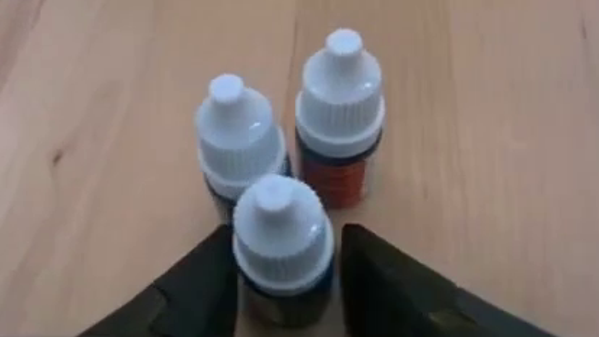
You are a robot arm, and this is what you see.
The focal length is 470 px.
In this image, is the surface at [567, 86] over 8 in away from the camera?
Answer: nope
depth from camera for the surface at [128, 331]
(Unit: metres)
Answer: Somewhere near 0.058 m.
